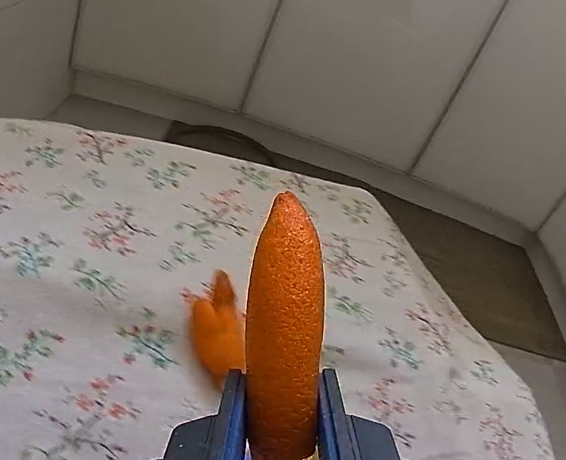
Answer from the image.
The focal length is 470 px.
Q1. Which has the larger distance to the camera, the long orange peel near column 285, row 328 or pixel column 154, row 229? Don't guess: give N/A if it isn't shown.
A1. pixel column 154, row 229

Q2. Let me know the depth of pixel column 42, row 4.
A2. 69.6 centimeters

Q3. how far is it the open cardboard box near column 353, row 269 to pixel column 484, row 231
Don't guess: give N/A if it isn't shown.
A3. N/A

